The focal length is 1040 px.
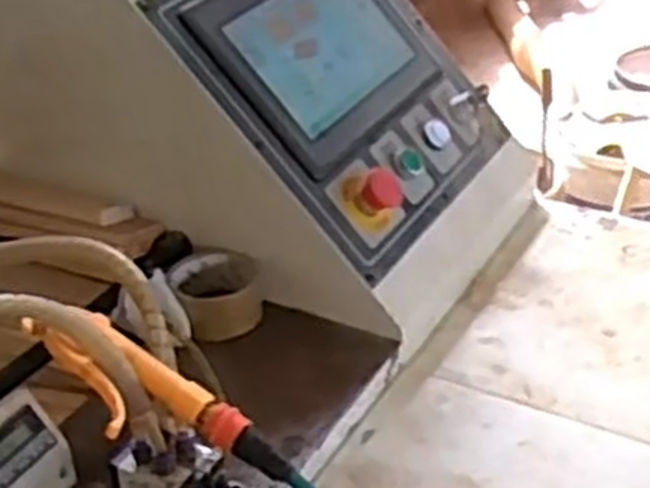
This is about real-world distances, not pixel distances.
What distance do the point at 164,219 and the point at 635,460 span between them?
1.548 ft

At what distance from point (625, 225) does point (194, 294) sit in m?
0.464

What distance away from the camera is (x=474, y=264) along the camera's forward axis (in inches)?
39.72

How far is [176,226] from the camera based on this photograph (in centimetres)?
99.4

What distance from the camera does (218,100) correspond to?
88.9 centimetres

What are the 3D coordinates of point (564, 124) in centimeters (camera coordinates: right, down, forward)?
(50.0, -24.8, 221.9)

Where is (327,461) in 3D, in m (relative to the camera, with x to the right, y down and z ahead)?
(0.002, 0.170, 0.807)

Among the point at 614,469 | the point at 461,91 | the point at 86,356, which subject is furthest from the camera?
the point at 461,91

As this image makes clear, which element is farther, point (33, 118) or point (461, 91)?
point (461, 91)

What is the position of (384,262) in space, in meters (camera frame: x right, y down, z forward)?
(0.052, 0.017, 0.916)

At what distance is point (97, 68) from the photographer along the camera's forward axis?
3.117 feet

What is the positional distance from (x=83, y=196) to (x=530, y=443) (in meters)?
0.477

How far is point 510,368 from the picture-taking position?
0.911 metres

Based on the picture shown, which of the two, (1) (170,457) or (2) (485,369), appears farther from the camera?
(2) (485,369)

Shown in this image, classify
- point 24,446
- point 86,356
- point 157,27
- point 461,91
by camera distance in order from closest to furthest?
point 86,356, point 24,446, point 157,27, point 461,91

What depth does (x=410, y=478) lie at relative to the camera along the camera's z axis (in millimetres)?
797

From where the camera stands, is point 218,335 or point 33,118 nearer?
point 218,335

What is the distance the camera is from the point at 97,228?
0.942 meters

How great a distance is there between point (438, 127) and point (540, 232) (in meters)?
0.162

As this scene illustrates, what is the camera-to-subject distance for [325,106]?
38.07 inches

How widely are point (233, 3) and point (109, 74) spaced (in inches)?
5.09

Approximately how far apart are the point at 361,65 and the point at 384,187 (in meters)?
0.154

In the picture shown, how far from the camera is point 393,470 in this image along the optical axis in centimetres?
80.2
